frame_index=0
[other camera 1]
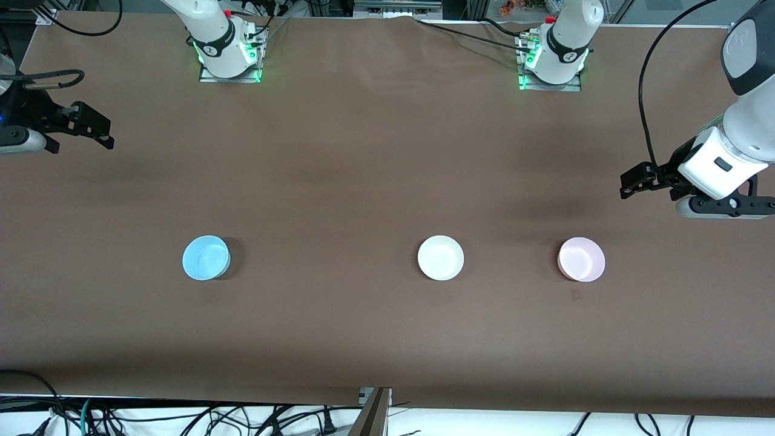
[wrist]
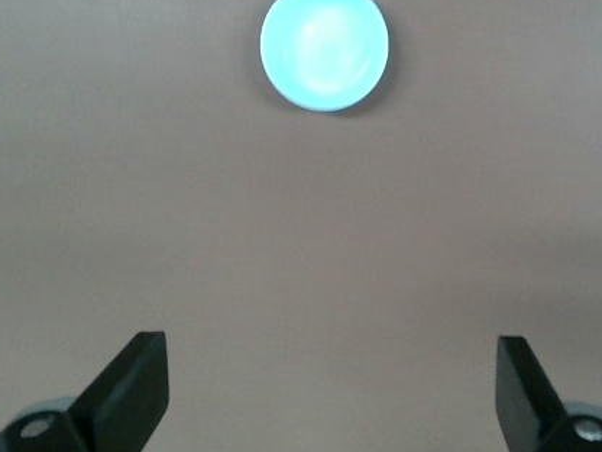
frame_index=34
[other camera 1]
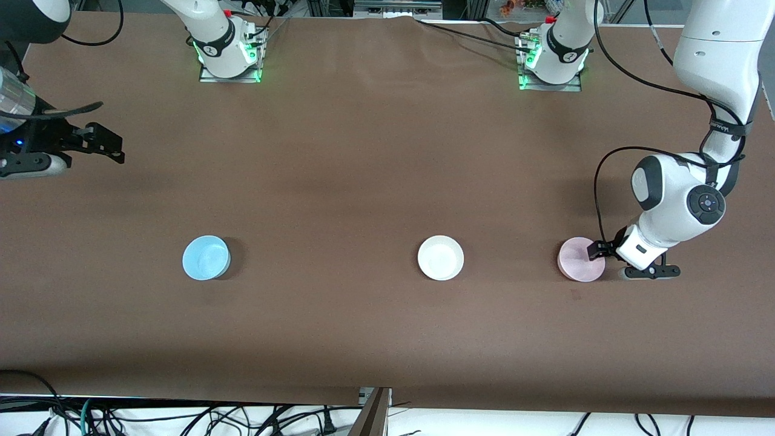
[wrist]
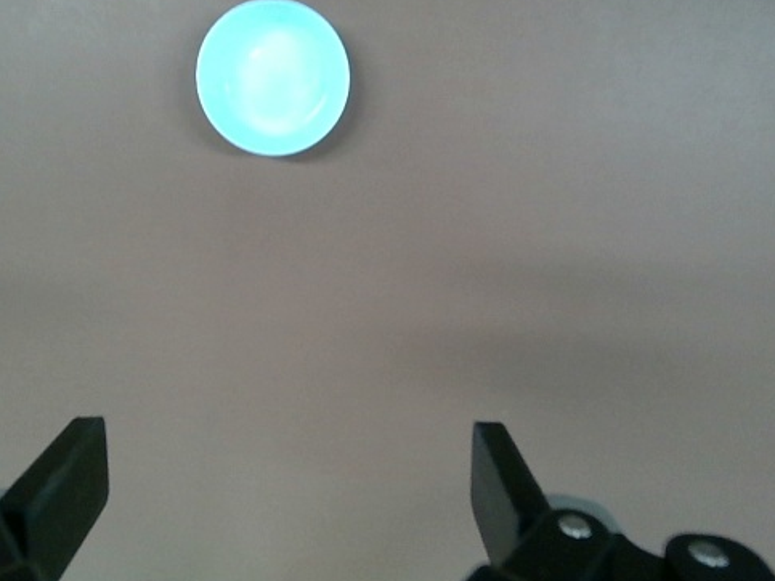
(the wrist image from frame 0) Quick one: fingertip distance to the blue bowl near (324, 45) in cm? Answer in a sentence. The gap is 41.8 cm.
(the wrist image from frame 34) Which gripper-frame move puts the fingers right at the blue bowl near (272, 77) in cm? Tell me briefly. Approximately 3.8 cm left, 12.7 cm up and 36.2 cm forward.
